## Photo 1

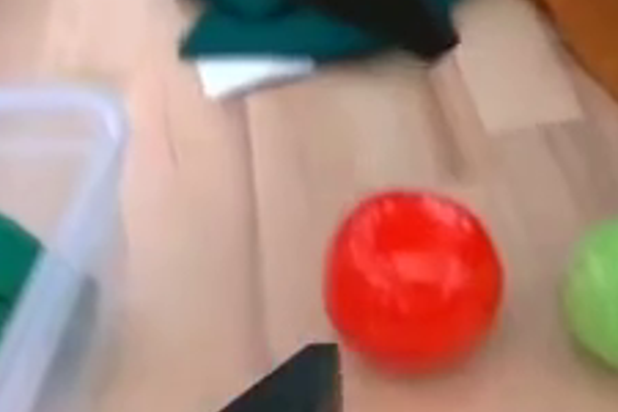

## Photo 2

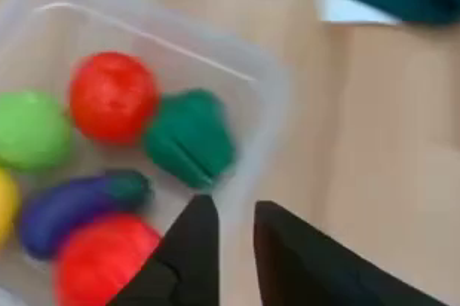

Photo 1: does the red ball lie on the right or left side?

Right

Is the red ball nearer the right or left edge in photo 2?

Left

